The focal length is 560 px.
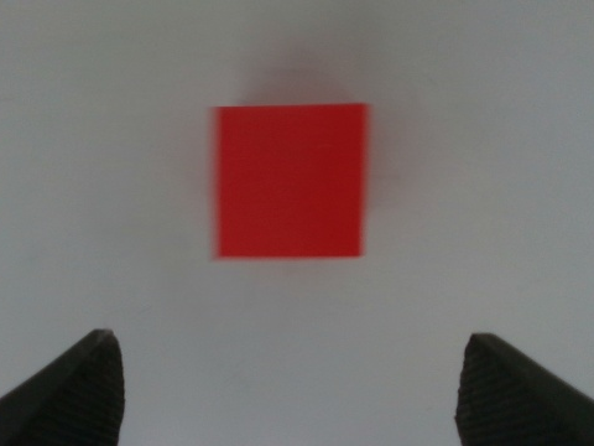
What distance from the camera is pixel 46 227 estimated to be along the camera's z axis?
0.230m

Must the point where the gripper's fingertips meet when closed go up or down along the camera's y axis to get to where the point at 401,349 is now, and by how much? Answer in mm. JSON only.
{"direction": "down", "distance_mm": 23}

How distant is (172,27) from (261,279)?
107 mm

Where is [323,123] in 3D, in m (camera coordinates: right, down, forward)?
(0.008, -0.031, 0.174)

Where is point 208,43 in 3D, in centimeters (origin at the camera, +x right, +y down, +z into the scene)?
(-3.5, -7.0, 21.8)

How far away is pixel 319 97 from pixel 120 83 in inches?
3.13

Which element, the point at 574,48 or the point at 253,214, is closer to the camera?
the point at 253,214

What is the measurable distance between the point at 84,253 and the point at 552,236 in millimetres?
193

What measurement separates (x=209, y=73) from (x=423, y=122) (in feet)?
0.284

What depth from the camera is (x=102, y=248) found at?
0.232 meters

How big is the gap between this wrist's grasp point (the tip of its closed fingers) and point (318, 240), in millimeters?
67

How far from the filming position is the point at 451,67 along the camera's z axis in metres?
0.223

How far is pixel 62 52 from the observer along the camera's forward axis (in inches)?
8.53

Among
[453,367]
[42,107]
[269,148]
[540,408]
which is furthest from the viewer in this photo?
[453,367]

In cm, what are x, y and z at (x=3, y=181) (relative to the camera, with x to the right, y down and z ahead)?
(-12.3, -1.7, 22.7)

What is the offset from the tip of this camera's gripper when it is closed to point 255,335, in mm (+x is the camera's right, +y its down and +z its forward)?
(-17, 17, 121)

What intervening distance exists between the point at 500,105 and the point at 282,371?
14.0 centimetres

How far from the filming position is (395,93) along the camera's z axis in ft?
0.728

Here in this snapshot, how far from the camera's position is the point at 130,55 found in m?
0.218

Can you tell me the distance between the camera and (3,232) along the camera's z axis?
0.230 metres

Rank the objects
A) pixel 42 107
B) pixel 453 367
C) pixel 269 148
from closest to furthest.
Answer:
pixel 269 148, pixel 42 107, pixel 453 367

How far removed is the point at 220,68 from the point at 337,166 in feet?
0.245

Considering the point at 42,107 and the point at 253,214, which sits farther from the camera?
the point at 42,107

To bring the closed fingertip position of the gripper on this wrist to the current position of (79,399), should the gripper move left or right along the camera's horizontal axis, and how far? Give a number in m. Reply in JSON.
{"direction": "left", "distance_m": 0.035}

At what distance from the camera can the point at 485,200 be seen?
23.1 centimetres

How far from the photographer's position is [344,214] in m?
0.179

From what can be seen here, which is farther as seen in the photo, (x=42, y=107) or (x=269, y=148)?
(x=42, y=107)
